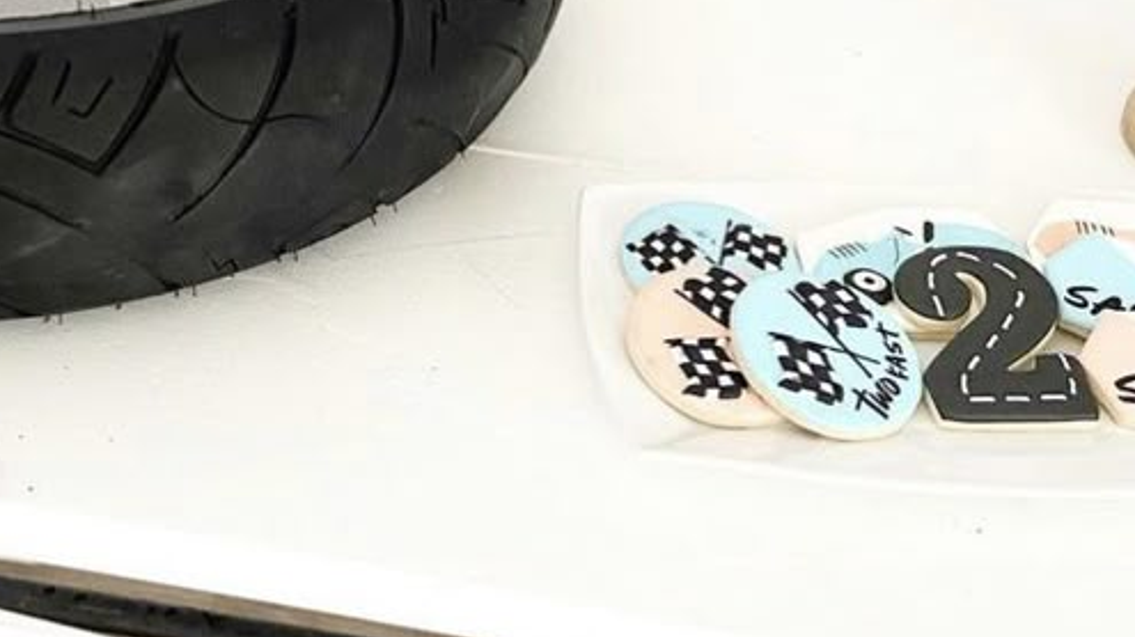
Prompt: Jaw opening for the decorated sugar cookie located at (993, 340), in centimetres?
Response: The physical width of the decorated sugar cookie located at (993, 340) comes out to 7.2 cm.

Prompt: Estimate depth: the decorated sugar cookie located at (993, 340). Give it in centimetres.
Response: In this image, the depth of the decorated sugar cookie located at (993, 340) is roughly 134.2 cm.

